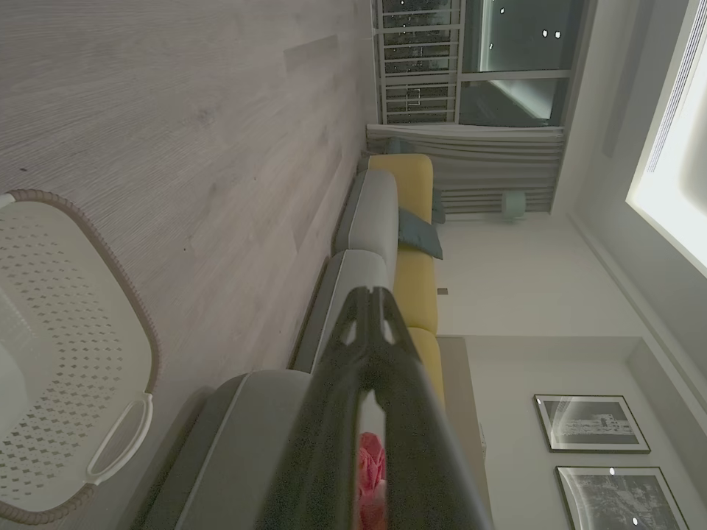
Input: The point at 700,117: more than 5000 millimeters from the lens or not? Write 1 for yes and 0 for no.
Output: 0
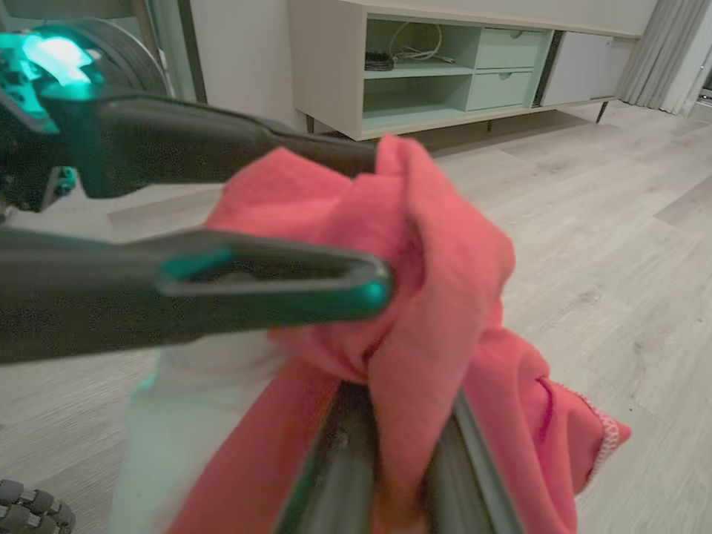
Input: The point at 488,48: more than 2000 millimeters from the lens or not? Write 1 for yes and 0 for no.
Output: 0
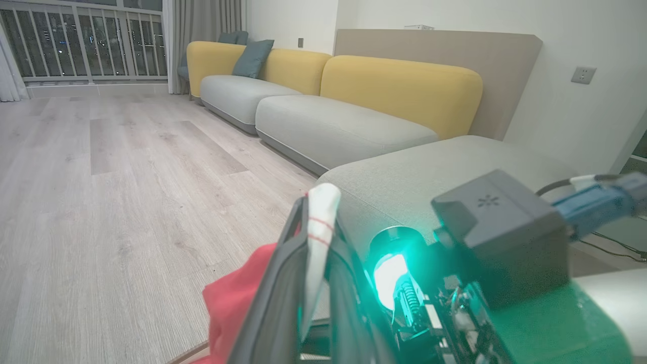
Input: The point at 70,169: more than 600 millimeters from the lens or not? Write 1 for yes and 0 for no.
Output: 1
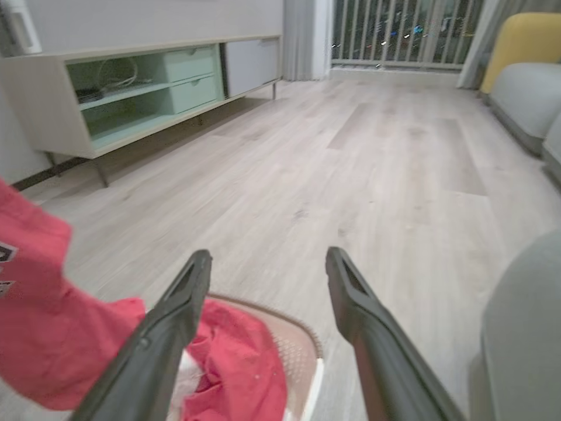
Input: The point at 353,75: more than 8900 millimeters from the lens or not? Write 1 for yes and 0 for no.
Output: 0
